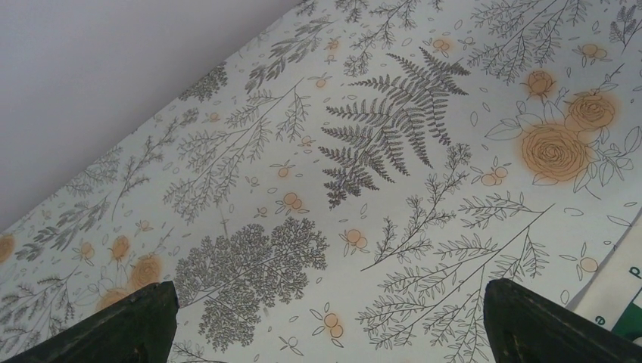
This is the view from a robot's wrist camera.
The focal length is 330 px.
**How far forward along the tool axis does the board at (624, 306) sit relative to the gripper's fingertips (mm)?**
Approximately 72 millimetres

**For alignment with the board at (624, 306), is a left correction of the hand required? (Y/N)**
N

